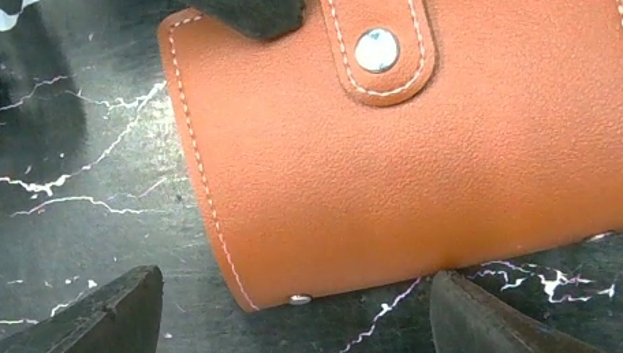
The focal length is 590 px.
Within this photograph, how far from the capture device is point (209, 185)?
5.69 inches

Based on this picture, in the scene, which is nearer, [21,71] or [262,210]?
[262,210]

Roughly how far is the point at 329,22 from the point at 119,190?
0.273ft

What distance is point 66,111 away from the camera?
0.180 metres

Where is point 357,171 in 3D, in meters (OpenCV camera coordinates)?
(0.010, -0.001, 0.137)

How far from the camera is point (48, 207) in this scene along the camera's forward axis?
18.3cm

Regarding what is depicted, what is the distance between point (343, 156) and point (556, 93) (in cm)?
4.8

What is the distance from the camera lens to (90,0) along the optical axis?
0.176m

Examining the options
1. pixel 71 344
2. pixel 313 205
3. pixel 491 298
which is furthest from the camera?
pixel 313 205

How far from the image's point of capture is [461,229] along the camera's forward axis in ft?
0.442

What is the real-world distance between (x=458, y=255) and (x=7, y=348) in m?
0.096

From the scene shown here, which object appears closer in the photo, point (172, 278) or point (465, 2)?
point (465, 2)

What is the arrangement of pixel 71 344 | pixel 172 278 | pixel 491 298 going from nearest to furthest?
1. pixel 71 344
2. pixel 491 298
3. pixel 172 278

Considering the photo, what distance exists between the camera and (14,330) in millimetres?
189

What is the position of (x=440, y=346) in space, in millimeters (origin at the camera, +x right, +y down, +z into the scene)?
(30, 40, 137)

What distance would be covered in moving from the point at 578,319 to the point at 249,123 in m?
0.093

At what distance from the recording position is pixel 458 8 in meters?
0.132

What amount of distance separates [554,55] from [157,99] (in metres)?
0.105

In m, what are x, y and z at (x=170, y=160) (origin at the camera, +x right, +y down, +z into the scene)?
(-0.041, -0.004, 0.171)

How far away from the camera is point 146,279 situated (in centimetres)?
13.4

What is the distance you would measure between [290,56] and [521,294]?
81 mm

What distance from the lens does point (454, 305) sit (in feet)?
0.405

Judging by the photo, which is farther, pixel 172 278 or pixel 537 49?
pixel 172 278
